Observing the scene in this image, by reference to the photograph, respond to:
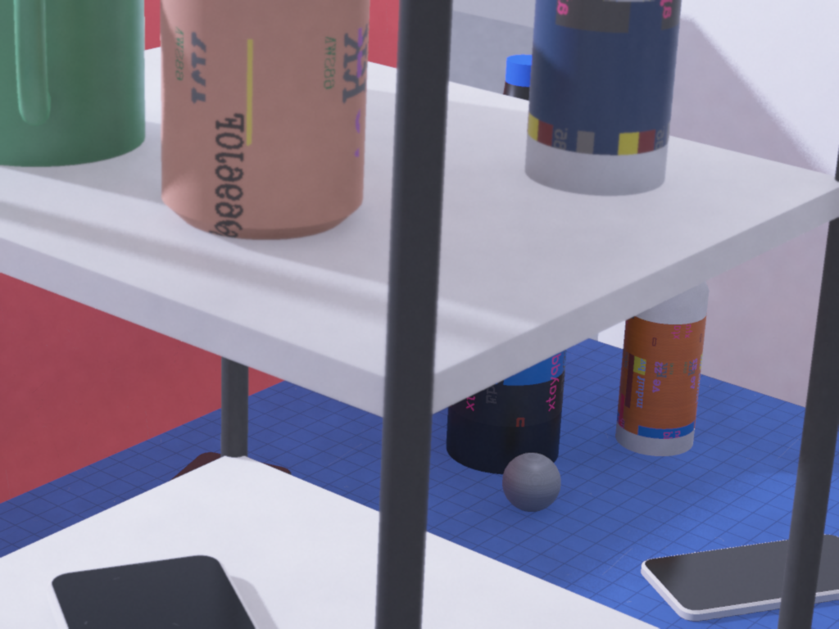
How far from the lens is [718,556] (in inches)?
53.15

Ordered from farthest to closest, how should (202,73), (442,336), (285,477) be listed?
(285,477) > (202,73) > (442,336)

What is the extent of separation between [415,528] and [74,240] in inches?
6.37

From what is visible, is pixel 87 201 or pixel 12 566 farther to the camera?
pixel 12 566

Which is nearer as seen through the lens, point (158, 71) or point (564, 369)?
point (158, 71)

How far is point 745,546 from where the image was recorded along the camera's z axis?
1.365 meters

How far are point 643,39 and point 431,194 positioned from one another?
0.195 meters

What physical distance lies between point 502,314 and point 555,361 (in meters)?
0.884

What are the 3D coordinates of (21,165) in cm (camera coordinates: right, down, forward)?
(-14.1, -5.3, 68.8)

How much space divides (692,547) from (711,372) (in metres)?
0.607

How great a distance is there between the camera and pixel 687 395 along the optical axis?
1.502 m

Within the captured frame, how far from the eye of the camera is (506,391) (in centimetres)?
144.8

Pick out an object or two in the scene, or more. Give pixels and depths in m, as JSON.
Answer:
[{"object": "ball", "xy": [531, 482], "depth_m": 1.394}]

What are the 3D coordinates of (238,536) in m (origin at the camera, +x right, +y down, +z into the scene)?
(-0.083, 0.102, 0.891)

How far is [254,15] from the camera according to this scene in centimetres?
59.4

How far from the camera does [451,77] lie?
20.342 ft

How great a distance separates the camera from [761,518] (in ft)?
4.671

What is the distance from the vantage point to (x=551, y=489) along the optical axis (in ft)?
4.590
